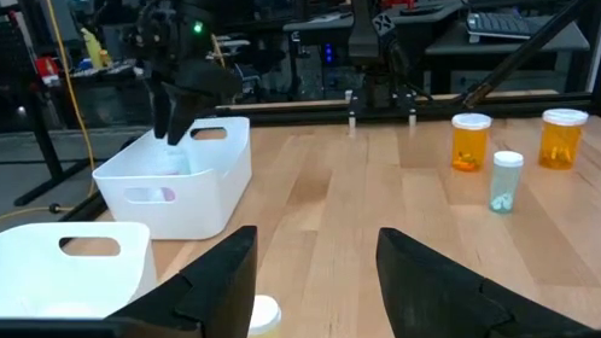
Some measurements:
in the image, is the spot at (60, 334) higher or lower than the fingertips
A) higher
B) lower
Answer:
B
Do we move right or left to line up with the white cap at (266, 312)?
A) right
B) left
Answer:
B
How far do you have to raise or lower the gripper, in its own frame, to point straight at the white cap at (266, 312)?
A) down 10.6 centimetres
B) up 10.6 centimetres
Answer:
A
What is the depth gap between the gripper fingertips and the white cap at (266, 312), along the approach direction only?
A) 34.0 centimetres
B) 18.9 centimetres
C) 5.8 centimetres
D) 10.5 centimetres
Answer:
D
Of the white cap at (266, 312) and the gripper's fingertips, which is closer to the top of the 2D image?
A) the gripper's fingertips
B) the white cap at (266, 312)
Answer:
A
